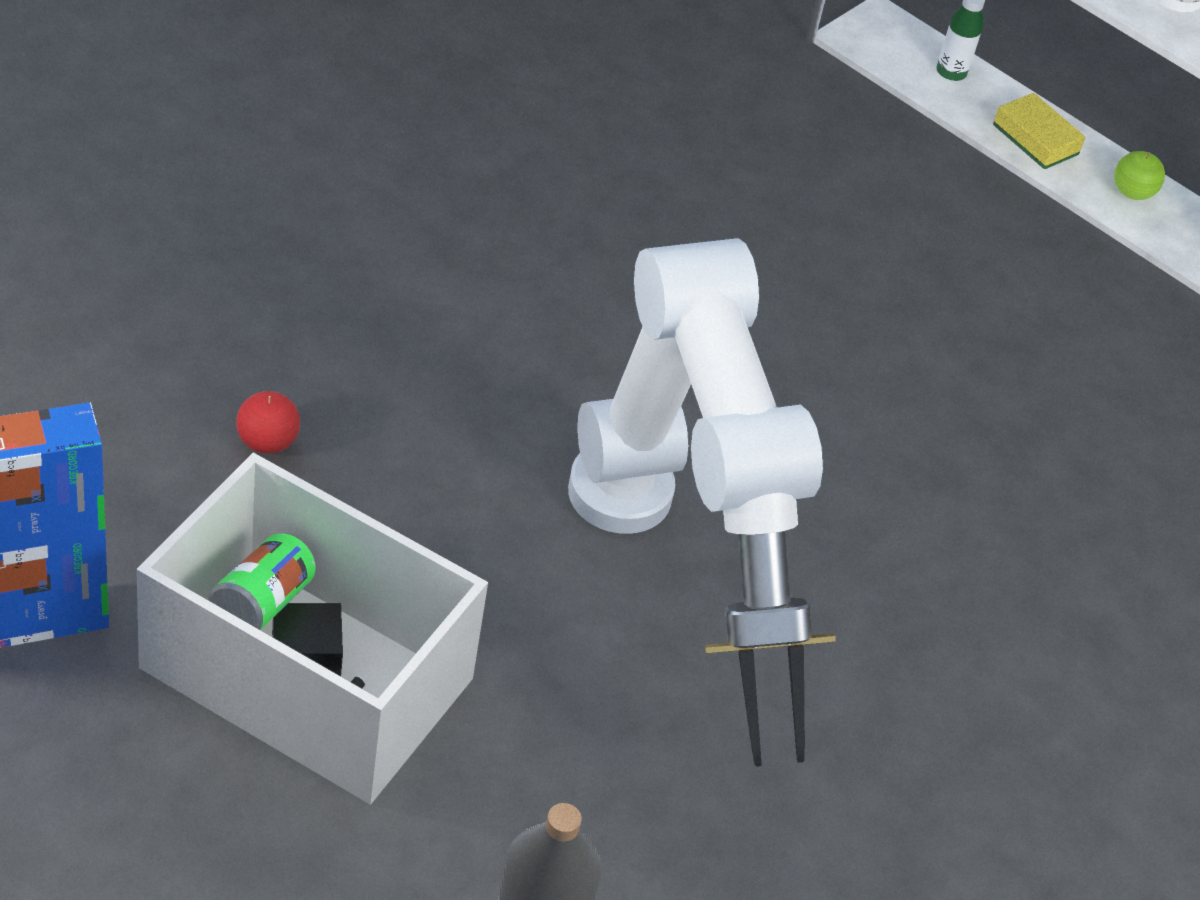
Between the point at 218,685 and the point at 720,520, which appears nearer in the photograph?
the point at 218,685

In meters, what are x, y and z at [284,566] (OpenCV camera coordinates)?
(-0.336, 0.124, 2.413)

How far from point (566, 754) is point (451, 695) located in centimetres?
13.9

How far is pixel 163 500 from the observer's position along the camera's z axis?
2599mm

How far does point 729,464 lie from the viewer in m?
2.198

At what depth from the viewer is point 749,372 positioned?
2266 mm

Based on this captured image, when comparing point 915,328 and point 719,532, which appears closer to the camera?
point 719,532

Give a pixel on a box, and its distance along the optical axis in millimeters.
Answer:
(312, 632), 2435 millimeters

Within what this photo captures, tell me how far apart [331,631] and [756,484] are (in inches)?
20.55

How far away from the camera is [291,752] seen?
7.814ft

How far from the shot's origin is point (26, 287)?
279.5 centimetres

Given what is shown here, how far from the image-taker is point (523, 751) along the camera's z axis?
2.435m

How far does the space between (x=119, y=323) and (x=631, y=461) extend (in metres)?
0.675

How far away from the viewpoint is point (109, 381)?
8.890 feet

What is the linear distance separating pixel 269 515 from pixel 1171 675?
1.053 metres

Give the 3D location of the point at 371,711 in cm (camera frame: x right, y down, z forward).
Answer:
(-22.7, 26.0, 225.0)

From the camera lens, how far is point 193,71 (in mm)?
3112

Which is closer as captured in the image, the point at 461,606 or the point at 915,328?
the point at 461,606
